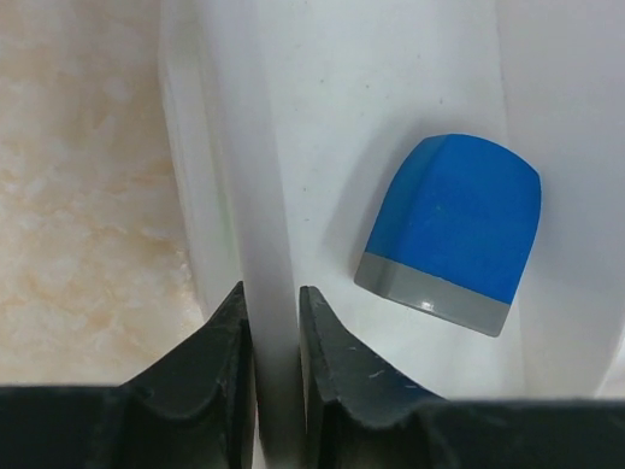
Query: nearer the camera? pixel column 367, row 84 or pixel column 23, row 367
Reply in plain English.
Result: Going with pixel column 367, row 84.
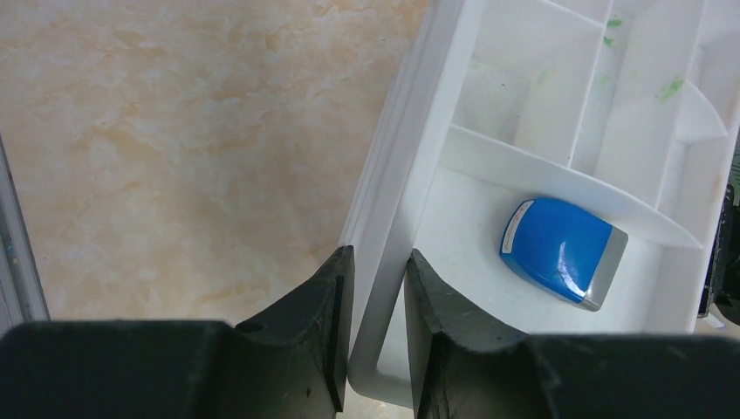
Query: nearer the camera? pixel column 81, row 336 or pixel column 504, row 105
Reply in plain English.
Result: Going with pixel column 81, row 336.
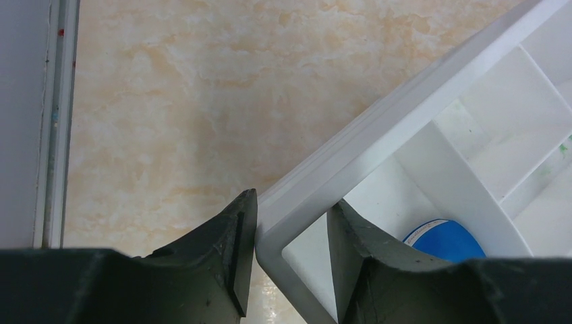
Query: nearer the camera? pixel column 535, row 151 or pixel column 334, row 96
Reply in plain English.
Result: Going with pixel column 535, row 151.
